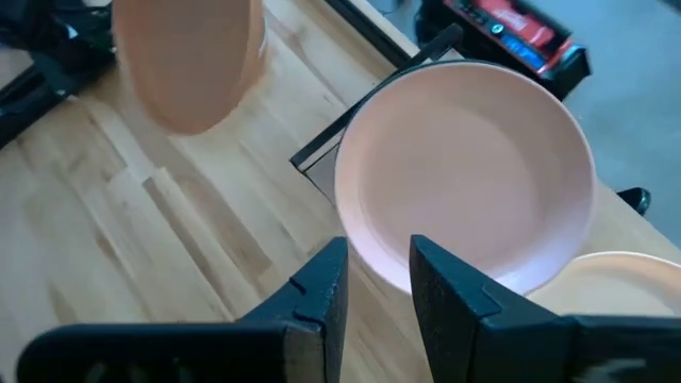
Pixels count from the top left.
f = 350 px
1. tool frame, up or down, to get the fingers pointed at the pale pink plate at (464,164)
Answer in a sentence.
To aim directly at the pale pink plate at (464,164), the end effector must shift, in its own frame, down.
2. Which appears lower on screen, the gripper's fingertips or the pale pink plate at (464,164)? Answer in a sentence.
The gripper's fingertips are lower in the picture.
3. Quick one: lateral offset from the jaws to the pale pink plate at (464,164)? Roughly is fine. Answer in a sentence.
Taken left-right from the claw, the pale pink plate at (464,164) is located 3 inches to the right.
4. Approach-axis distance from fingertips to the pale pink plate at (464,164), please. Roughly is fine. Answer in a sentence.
The forward offset of the pale pink plate at (464,164) from the gripper's fingertips along the approach axis is 7 inches.
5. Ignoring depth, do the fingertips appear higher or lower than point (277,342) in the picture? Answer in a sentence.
The fingertips are higher in the picture.
